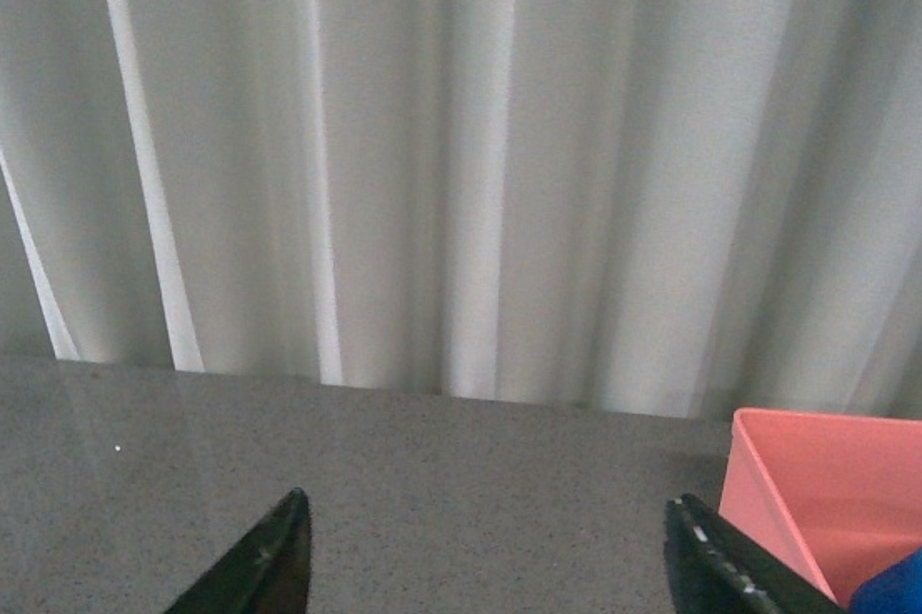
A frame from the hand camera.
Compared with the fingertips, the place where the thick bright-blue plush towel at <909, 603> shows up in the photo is lower.
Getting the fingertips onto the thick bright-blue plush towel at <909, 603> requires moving 25.8 centimetres right, 22.5 centimetres down and 17.1 centimetres forward.
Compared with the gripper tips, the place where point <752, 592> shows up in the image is lower.
